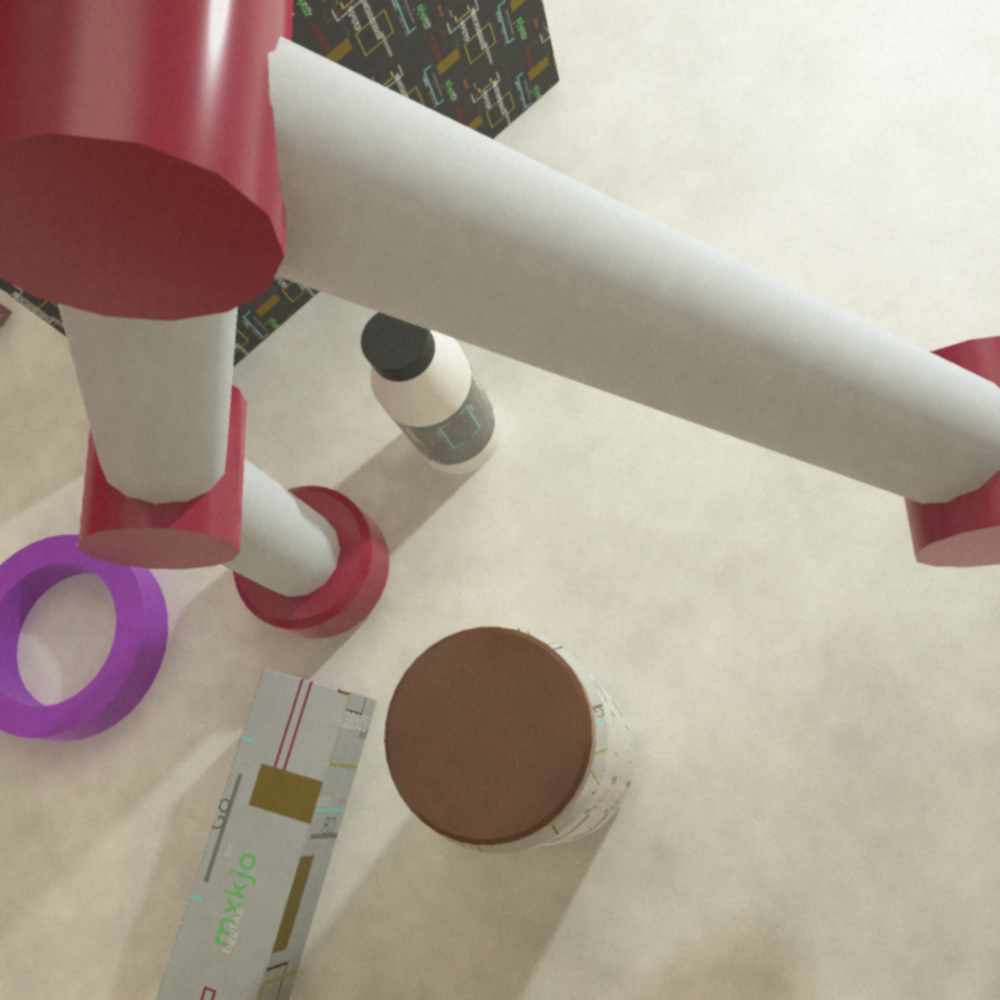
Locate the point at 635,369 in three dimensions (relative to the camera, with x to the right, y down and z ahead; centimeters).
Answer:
(3.2, -3.1, 22.9)

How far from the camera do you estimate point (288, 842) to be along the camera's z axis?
0.432m

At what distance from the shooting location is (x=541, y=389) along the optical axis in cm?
51.7

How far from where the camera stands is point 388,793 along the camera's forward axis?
1.537ft

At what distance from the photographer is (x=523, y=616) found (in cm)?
48.1

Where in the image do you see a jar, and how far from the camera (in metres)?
[506, 742], 0.321 metres

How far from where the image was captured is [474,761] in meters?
0.322

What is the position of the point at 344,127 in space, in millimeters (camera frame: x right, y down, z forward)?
(-29, -69, 179)

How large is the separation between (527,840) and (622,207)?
0.212 metres

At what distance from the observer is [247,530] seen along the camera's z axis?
1.281ft

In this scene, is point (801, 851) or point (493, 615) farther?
point (493, 615)

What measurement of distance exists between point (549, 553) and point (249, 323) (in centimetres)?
21.7

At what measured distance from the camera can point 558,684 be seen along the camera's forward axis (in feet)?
1.062

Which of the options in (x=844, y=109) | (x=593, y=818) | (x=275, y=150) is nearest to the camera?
(x=275, y=150)

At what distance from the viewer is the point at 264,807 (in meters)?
0.439

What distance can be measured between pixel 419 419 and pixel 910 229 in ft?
0.908

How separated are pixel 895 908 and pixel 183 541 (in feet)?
1.078
